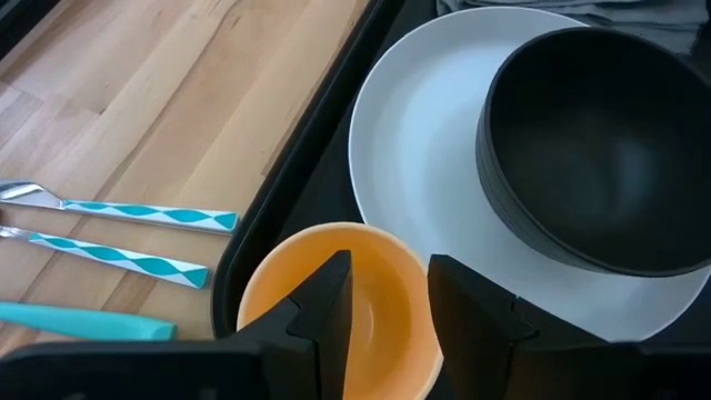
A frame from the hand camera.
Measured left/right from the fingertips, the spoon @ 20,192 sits 243 mm left.
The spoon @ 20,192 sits 245 mm from the camera.
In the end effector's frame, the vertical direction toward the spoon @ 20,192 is down.
